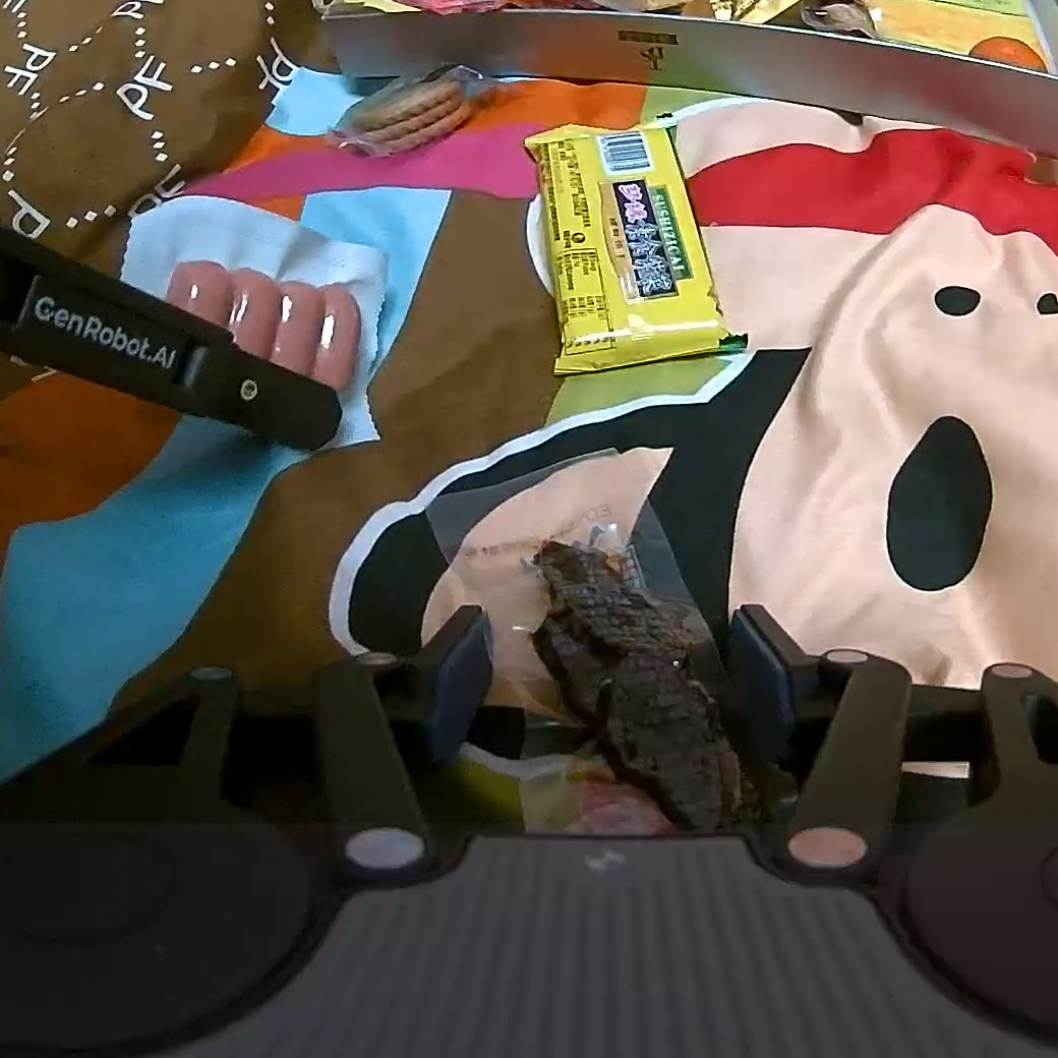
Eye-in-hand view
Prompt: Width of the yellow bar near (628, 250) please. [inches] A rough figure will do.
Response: 2 inches

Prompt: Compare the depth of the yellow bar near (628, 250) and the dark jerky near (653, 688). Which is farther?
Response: the yellow bar

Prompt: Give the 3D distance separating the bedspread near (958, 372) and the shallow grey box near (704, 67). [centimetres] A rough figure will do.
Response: 16 centimetres

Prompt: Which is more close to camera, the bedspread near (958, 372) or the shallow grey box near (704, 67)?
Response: the bedspread

